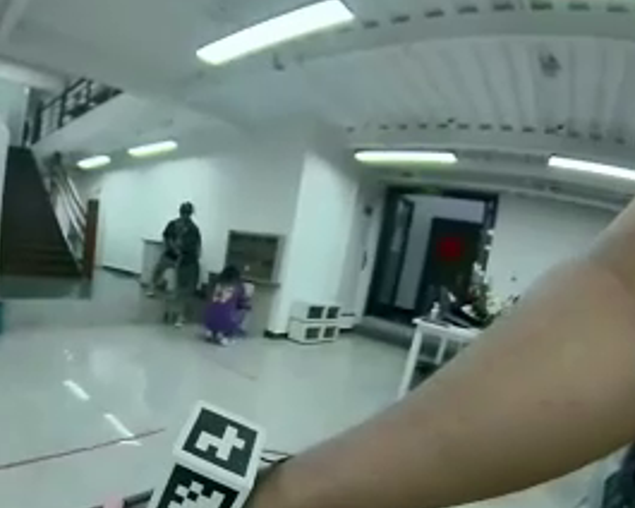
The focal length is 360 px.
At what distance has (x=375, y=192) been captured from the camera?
6.359 m

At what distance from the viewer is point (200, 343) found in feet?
11.366

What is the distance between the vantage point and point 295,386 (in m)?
2.854

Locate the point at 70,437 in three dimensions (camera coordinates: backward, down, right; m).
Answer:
(-1.261, 0.830, -1.114)

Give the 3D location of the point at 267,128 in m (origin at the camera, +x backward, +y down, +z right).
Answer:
(-4.724, -1.611, -0.577)

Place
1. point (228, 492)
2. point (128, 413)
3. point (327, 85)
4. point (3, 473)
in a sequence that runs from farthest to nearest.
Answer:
point (327, 85) → point (128, 413) → point (3, 473) → point (228, 492)

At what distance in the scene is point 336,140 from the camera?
199.30 inches

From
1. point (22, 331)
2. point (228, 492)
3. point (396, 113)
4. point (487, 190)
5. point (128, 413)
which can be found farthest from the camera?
point (487, 190)

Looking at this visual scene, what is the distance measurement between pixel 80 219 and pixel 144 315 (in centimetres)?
230.8

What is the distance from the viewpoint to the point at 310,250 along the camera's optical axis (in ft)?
16.040

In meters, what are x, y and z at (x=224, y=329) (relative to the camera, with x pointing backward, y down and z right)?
(-3.578, 0.755, -0.927)

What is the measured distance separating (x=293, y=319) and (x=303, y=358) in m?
0.962

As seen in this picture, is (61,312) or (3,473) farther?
(61,312)

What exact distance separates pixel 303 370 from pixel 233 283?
3.621ft

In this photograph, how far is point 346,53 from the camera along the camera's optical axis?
2.968m

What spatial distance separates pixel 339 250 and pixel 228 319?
2.433 meters

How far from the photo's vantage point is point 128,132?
194.47 inches

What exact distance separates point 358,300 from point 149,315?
3.751 metres

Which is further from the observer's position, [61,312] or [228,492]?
[61,312]

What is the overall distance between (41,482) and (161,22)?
11.210ft

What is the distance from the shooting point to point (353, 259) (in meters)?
6.053

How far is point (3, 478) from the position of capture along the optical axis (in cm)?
83.1

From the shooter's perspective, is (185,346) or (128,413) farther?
(185,346)
